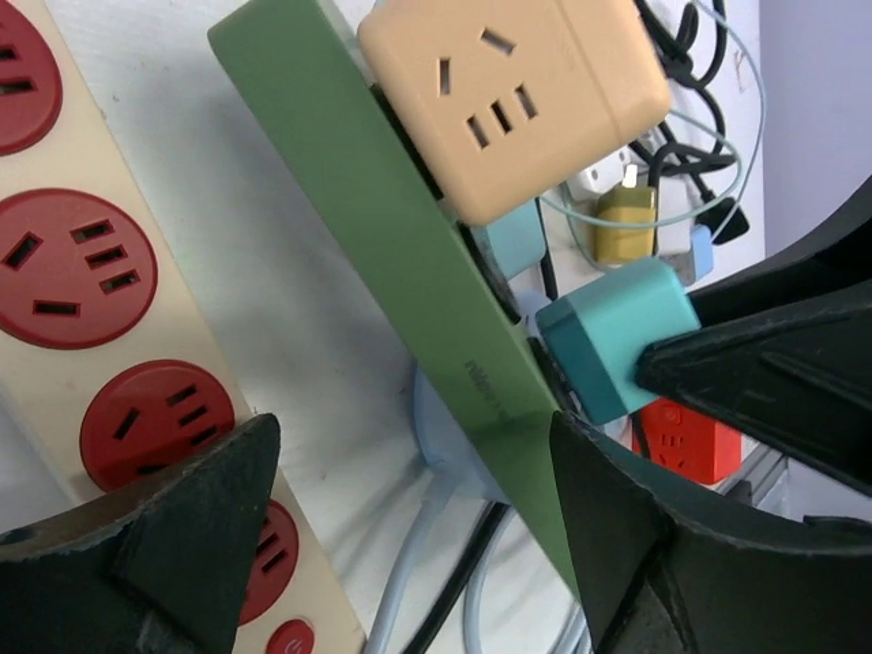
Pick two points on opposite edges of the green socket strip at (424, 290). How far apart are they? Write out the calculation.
True size ≈ 2.8 cm
Edge pixels: (387, 315), (473, 260)
Size in the image = √((473 - 387)² + (315 - 260)²) = 102 px
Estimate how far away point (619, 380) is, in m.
0.17
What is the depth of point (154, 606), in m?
0.08
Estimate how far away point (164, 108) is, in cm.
16.1
